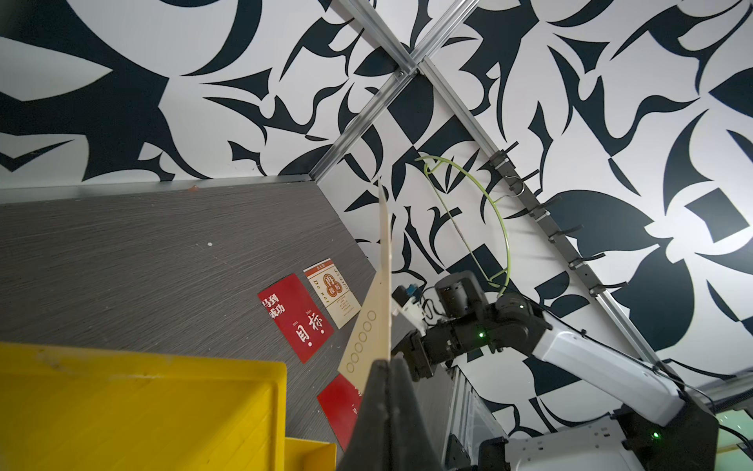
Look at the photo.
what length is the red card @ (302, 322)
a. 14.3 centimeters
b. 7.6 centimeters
a
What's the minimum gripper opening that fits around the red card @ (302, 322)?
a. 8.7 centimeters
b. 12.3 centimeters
a
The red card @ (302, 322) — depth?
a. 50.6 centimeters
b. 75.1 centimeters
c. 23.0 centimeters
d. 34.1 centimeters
a
